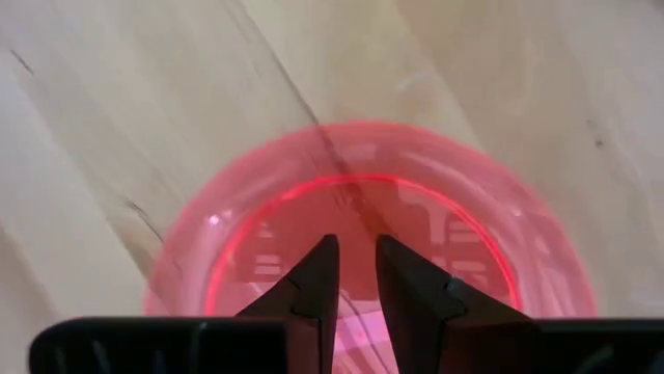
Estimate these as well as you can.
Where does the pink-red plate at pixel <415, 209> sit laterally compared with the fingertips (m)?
0.023 m right

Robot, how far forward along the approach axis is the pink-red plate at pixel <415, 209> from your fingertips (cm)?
2.7 cm

